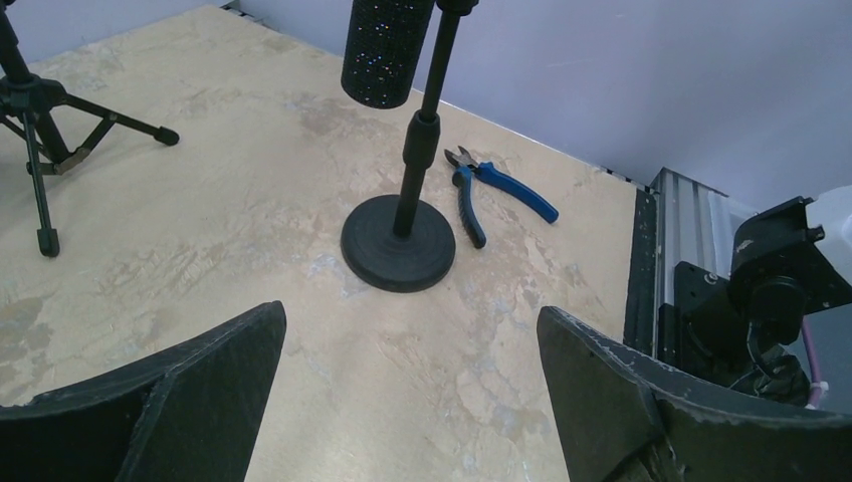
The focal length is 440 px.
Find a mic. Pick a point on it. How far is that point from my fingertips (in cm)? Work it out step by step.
Where the fingertips would meet: at (410, 314), depth ≈ 14.8 cm
Mic: at (389, 22), depth ≈ 23.3 cm
Ahead = object depth - fingertip depth = 23.3 - 14.8 = 8.5 cm
Right of the fingertips ≈ -1.6 cm
Down from the fingertips ≈ -14.4 cm
Straight-line distance = √(ahead² + right² + down²) = √(8.5² + (-1.6)² + (-14.4)²) = 16.8 cm
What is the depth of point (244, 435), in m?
0.116
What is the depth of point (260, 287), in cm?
36.3
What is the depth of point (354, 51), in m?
0.250
